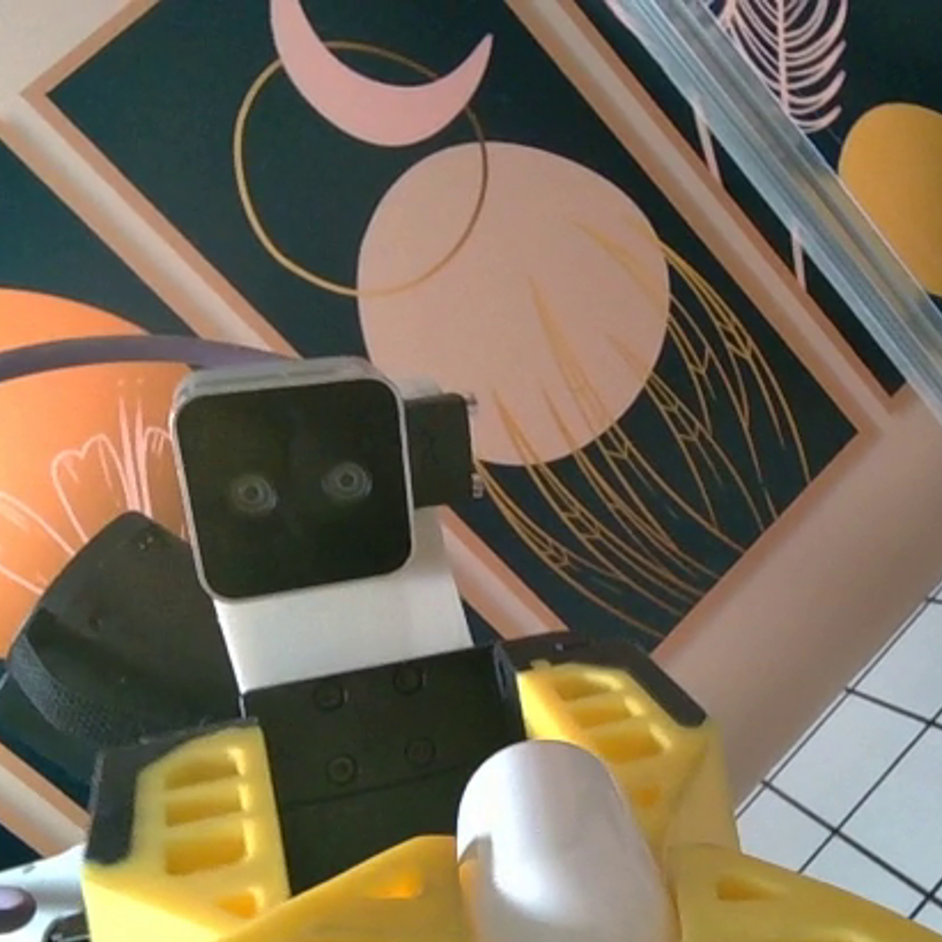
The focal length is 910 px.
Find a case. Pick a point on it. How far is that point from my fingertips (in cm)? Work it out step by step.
Where the fingertips would meet: pixel (577, 895), depth ≈ 9.3 cm
Case: pixel (559, 908), depth ≈ 7.3 cm
Ahead = object depth − fingertip depth = 7.3 − 9.3 = -2.0 cm
Right of the fingertips ≈ -0.2 cm
Down from the fingertips ≈ -0.6 cm
Distance = √(ahead² + right² + down²) = √((-2.0)² + (-0.2)² + (-0.6)²) = 2.1 cm
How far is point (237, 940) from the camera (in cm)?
7.0
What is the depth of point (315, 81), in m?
0.676
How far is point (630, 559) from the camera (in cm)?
76.2
